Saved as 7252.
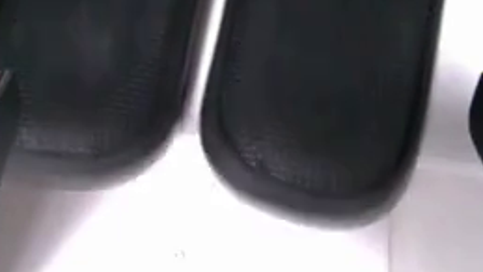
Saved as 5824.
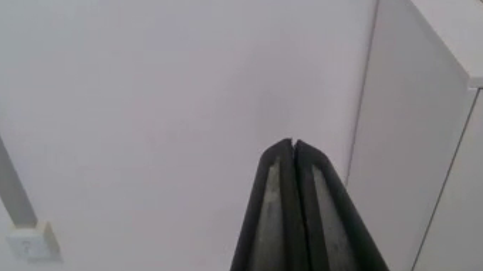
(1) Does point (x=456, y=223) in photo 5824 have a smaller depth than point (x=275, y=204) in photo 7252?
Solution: No.
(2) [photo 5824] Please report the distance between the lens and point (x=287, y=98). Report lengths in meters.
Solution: About 0.648 m.
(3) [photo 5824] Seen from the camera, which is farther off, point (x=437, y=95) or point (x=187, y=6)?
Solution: Point (x=187, y=6).
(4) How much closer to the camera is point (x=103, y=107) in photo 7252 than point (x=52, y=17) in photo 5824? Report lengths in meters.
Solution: 0.385 m.
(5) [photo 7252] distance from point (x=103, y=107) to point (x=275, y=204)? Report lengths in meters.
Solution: About 0.060 m.
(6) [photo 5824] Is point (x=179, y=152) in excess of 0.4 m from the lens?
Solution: Yes.
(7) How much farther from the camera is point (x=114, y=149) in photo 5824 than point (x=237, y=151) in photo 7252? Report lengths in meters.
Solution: 0.506 m.
